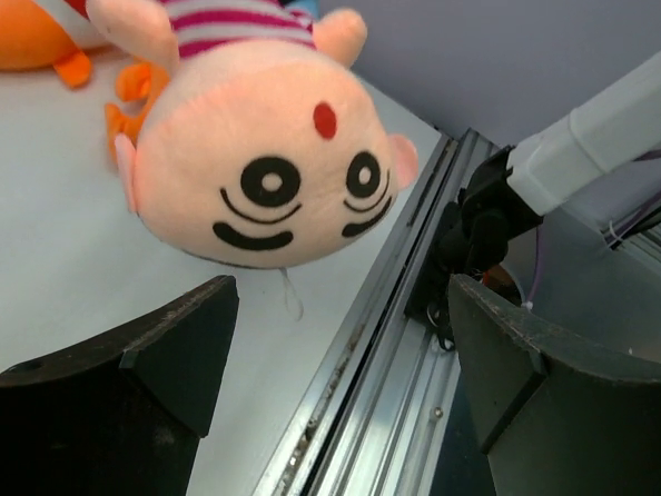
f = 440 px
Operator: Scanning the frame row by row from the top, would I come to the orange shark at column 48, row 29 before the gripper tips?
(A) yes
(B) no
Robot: A
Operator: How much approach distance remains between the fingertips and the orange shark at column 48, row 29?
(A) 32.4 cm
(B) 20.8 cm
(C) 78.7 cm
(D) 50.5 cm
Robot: A
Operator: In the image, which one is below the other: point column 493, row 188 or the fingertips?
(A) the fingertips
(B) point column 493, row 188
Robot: A
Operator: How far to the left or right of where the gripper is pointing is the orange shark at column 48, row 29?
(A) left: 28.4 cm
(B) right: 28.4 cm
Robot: A
